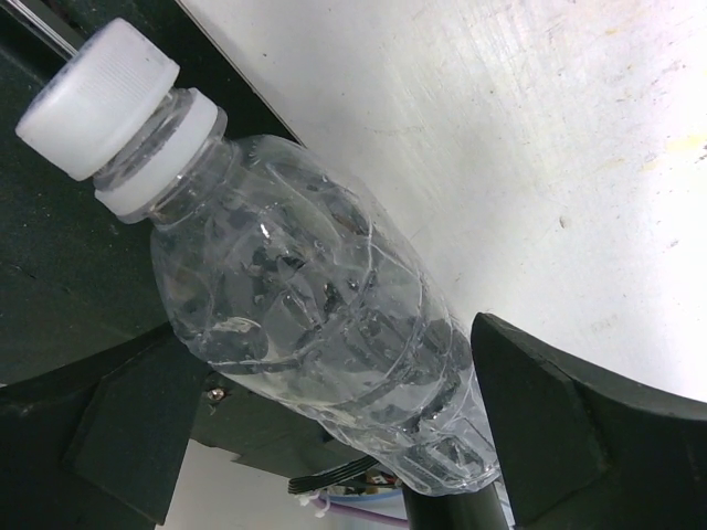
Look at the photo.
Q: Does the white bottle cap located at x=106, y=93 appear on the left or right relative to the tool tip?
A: Left, that's it.
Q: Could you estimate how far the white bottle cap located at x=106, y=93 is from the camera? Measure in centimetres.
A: I'd estimate 8.3 cm.
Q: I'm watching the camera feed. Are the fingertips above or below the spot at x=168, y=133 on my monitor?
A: In the picture, the fingertips are below the spot at x=168, y=133.
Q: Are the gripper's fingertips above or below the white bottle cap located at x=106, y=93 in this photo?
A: In the photo, the gripper's fingertips are below the white bottle cap located at x=106, y=93.
